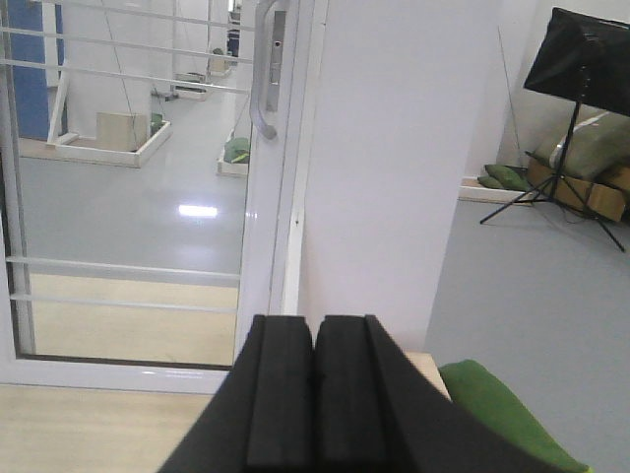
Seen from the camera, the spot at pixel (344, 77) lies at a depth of 3.7 feet.
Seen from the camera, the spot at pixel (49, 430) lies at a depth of 3.9 feet.
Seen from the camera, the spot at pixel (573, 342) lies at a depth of 6.2 feet.
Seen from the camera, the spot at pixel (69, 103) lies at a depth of 3.6 feet.
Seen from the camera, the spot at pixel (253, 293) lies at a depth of 4.2 feet.
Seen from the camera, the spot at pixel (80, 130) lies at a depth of 3.7 feet.
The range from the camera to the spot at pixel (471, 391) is 4.8 feet.
